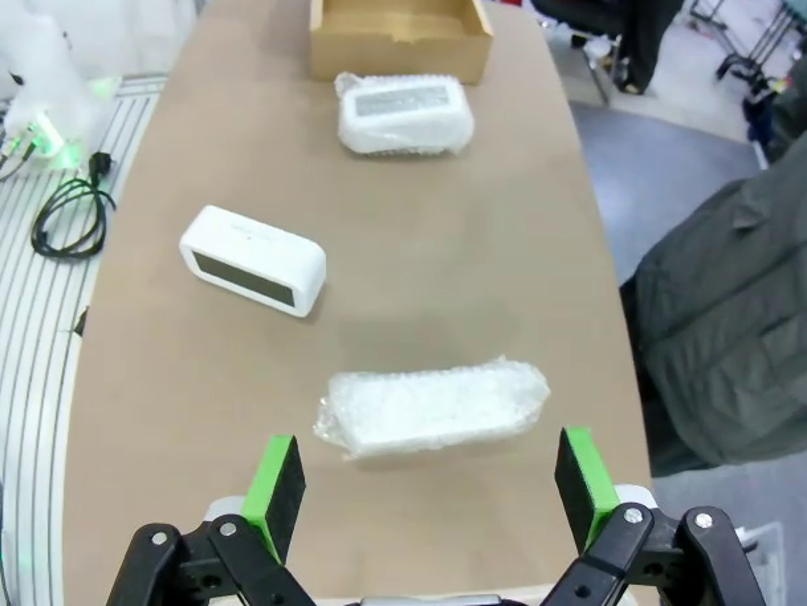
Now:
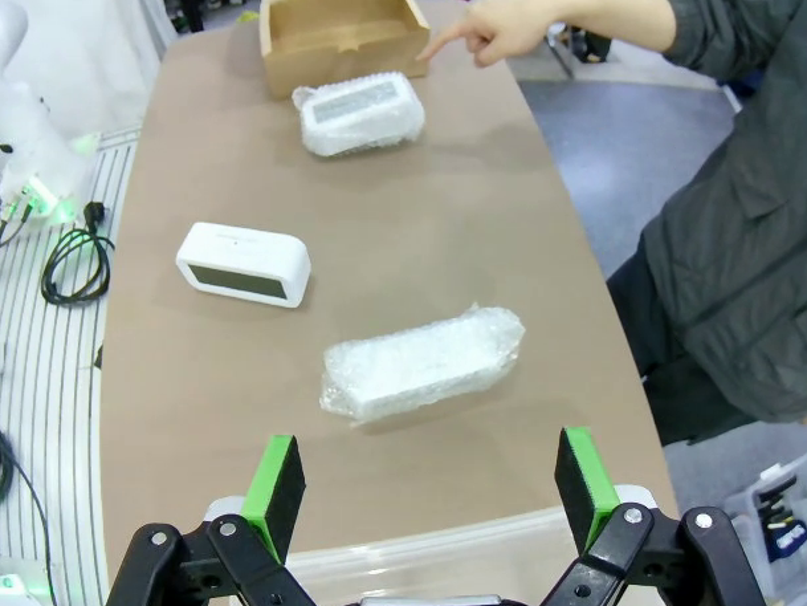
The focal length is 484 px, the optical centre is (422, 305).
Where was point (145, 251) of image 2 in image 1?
[147, 221]
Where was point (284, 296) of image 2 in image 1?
[292, 304]
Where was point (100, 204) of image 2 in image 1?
[107, 156]
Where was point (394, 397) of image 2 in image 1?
[400, 443]
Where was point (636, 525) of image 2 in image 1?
on the gripper
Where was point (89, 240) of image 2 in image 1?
[89, 193]
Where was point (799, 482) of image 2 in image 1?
[759, 548]
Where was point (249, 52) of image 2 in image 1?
[295, 22]
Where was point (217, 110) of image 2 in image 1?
[250, 79]
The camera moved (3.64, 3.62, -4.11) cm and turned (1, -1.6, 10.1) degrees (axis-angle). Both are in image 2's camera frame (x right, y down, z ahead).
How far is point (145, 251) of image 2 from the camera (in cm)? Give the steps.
Same point in image 1: (147, 221)
Lens distortion: too large to triangulate
Estimated depth ≈ 54.0 cm
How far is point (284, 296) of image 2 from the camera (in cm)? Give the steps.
Same point in image 1: (292, 304)
Lens distortion: small
With the camera's turn undone = (292, 304) rotated by (-1, 1.6, -10.1) degrees = (309, 334)
Parallax in y = 334 - 296 = 38 px
Pixels from centre = 334 - 305 = 29 px
Depth = (focal length · move down - pixels from centre · move ahead) / parallax = (484 · 3.62 - 29 · (-4.11)) / 38 = (1752.08 - (-119.19)) / 38 = 1871.27 / 38 = 49.2 cm
